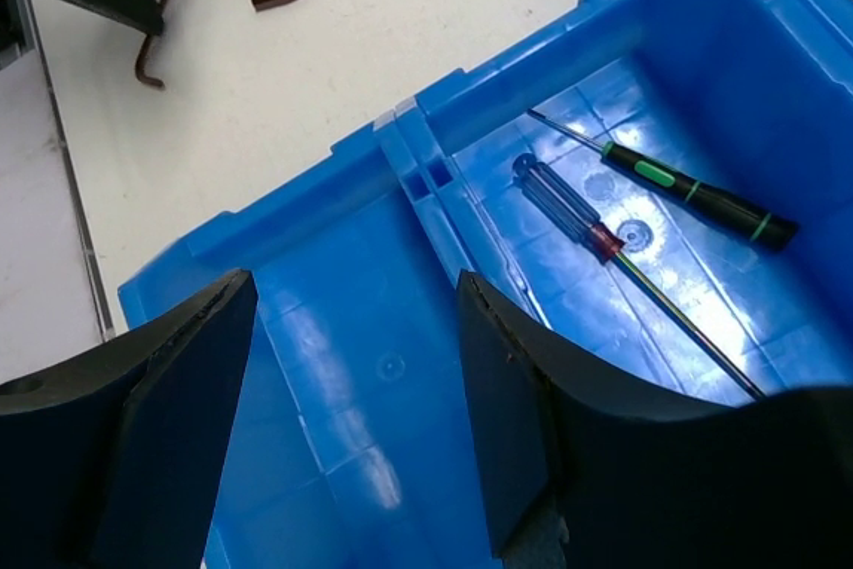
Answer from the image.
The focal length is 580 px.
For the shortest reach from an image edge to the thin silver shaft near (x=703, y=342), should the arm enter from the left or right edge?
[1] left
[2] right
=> [2] right
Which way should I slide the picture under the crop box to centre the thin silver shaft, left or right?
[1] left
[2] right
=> [1] left
